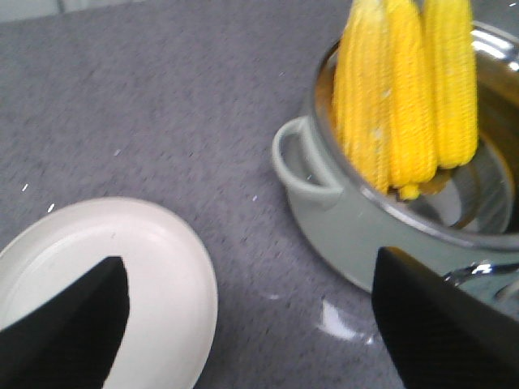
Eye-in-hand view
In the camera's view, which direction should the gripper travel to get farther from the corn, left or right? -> left
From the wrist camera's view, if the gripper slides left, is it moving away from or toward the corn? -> away from
